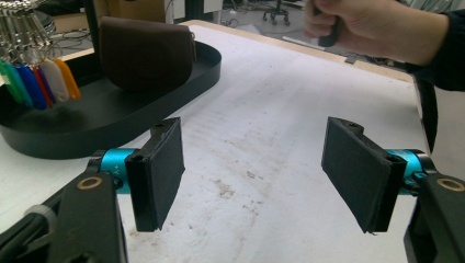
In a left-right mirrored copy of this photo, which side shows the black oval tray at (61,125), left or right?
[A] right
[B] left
A
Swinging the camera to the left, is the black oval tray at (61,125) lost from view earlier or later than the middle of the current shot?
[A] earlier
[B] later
B
